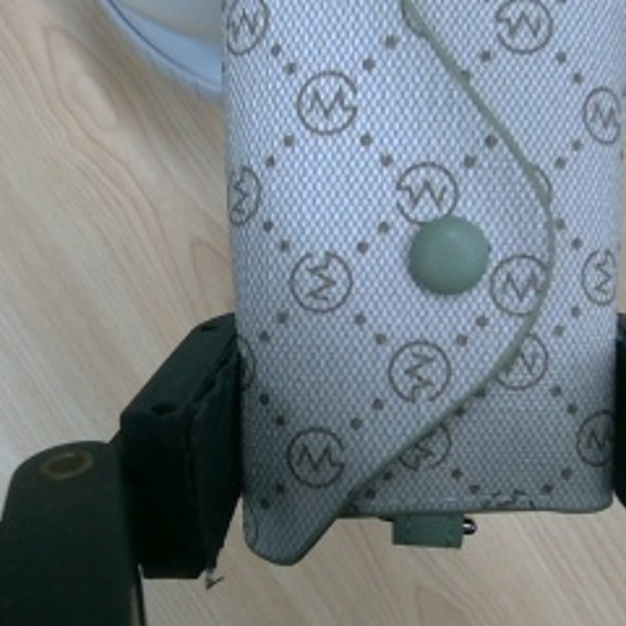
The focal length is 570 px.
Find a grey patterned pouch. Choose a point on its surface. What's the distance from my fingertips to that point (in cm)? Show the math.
Where the fingertips would meet: at (422, 345), depth ~ 11.2 cm
Grey patterned pouch: at (418, 249), depth ~ 7.8 cm
Forward = object depth - fingertip depth = 7.8 - 11.2 = -3.4 cm
Right of the fingertips ~ -0.3 cm
Down from the fingertips ~ -1.5 cm
Total distance = sqrt(forward**2 + right**2 + down**2) = sqrt((-3.4)**2 + (-0.3)**2 + (-1.5)**2) = 3.7 cm
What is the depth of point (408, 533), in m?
0.09
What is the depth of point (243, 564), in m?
0.23
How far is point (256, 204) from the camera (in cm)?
7.9
